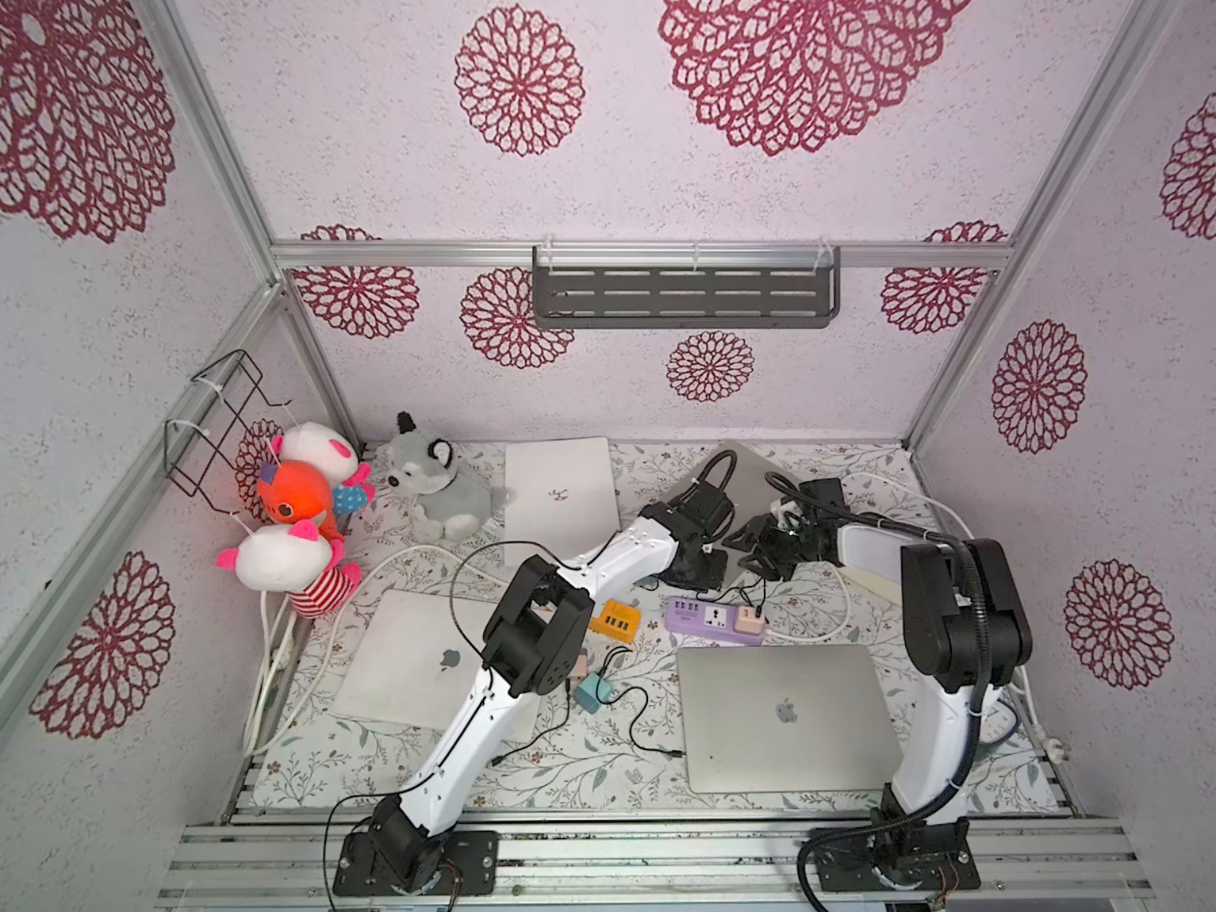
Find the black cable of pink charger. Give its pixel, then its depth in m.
(568, 687), 0.894 m
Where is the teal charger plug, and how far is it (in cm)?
(594, 692), 86.6 cm
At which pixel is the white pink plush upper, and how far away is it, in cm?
(320, 446), 95.6 cm
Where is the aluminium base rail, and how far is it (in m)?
(209, 862), 0.770 m
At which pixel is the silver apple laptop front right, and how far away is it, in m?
(757, 718), 0.865 m
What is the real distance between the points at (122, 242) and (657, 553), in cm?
71.7
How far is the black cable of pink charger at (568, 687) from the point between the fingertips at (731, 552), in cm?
36.4
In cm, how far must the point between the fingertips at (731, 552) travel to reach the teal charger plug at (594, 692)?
34.6
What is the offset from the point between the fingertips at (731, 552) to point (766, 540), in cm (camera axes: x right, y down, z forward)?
3.5, -2.7, -9.7
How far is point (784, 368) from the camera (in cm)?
114.6
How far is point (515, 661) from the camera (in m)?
0.631
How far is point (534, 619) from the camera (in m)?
0.660
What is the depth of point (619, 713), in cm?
88.3
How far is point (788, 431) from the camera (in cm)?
127.4
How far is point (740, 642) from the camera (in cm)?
94.4
